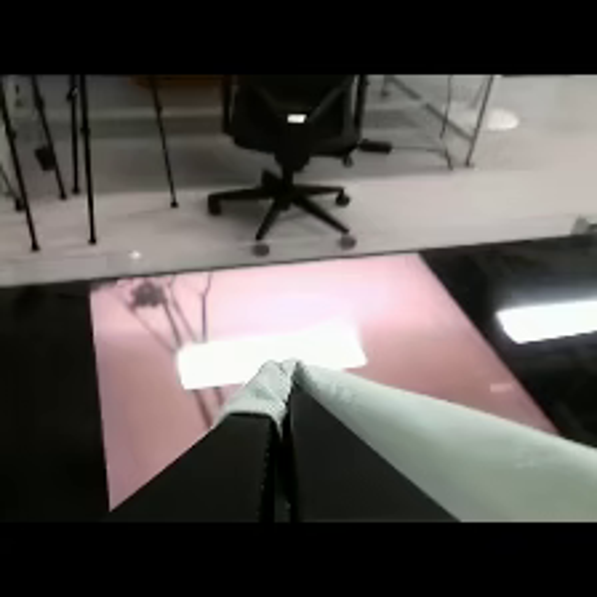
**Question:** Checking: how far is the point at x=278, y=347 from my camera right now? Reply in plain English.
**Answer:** The camera's distance to the point at x=278, y=347 comes out to 38.1 inches.

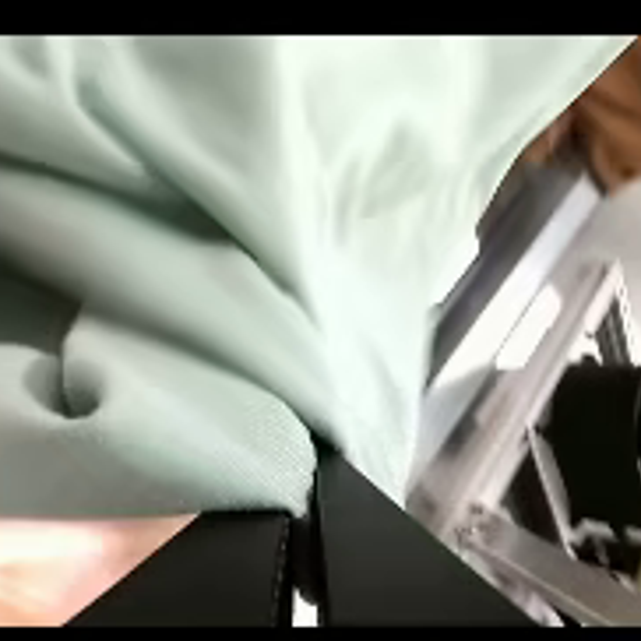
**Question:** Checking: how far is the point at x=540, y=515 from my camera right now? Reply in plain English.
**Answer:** The camera's distance to the point at x=540, y=515 comes out to 28.8 inches.

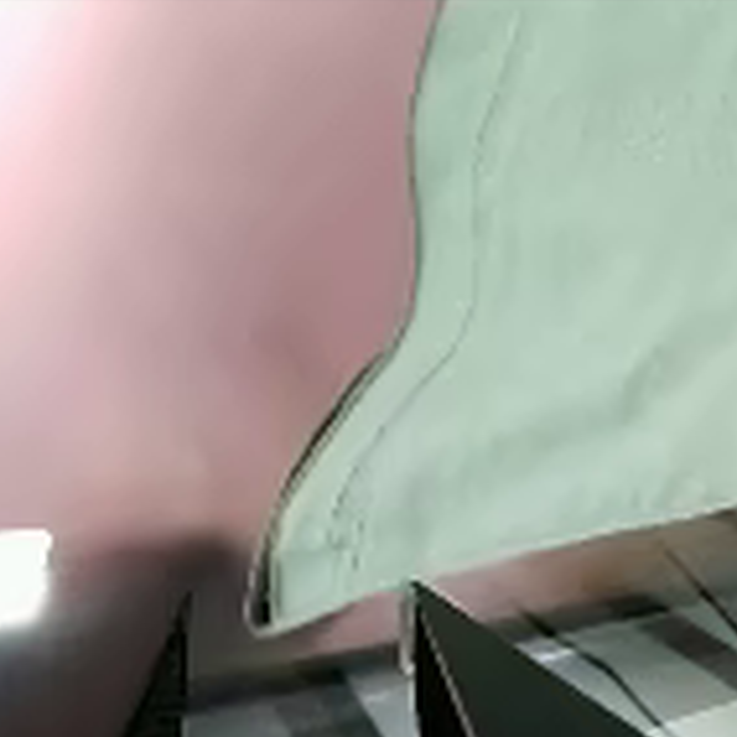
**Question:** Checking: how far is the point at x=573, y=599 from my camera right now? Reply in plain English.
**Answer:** The camera's distance to the point at x=573, y=599 comes out to 11.5 inches.

